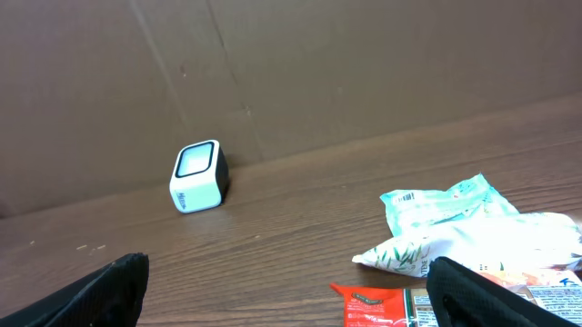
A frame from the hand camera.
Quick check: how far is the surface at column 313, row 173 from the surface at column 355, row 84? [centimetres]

~19.4 centimetres

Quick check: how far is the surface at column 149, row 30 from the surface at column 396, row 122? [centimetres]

~52.5 centimetres

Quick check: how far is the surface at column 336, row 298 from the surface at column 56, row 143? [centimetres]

~77.1 centimetres

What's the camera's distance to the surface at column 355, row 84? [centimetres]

~57.8 centimetres

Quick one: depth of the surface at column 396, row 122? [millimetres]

~601 millimetres

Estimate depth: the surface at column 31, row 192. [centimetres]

~80.1 centimetres

